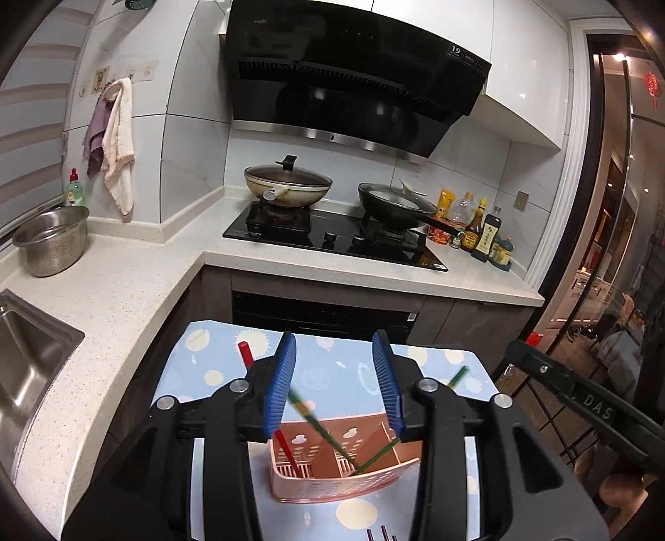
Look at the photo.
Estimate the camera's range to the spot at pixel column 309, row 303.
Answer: Estimated at 741 millimeters.
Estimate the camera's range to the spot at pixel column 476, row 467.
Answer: Estimated at 285 millimeters.
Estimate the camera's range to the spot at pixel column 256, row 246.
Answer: Estimated at 705 millimeters.
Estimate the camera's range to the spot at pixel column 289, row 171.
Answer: Estimated at 822 millimeters.
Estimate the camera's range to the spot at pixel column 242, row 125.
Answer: Estimated at 931 millimeters.
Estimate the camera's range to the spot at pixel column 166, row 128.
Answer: Estimated at 475 millimeters.
